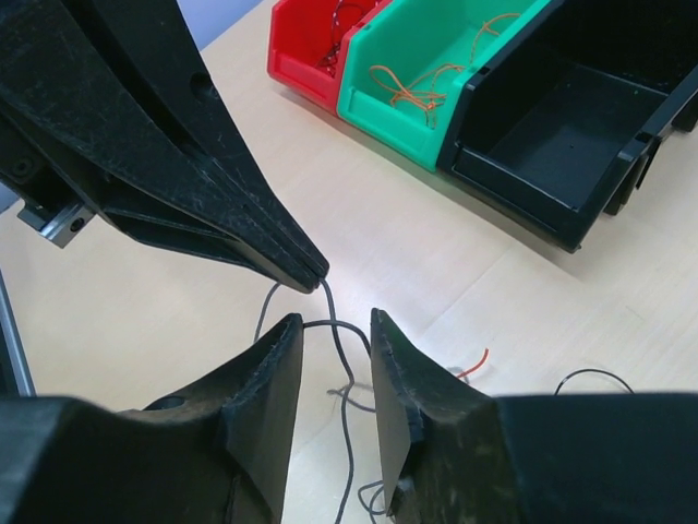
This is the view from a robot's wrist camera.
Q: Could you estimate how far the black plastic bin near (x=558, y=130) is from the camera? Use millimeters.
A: about 345 millimetres
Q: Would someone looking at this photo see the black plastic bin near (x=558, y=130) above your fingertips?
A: yes
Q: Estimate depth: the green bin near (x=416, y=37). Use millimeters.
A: about 394 millimetres
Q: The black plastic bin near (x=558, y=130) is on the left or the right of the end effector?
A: right
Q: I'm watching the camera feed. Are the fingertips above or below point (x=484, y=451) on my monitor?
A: above
